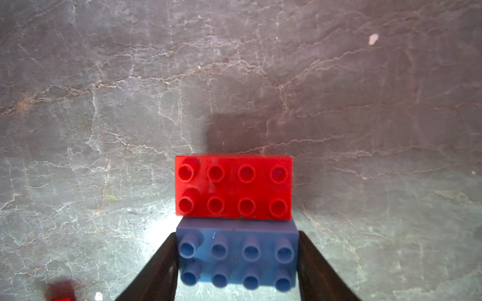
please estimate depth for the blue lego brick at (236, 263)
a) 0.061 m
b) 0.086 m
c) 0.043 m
b)
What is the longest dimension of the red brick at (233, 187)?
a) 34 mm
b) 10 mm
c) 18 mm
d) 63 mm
d)
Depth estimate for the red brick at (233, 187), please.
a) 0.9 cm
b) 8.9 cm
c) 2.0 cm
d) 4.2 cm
b)
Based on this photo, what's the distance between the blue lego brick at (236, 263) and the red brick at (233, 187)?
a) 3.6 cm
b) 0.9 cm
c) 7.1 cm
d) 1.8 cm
a)
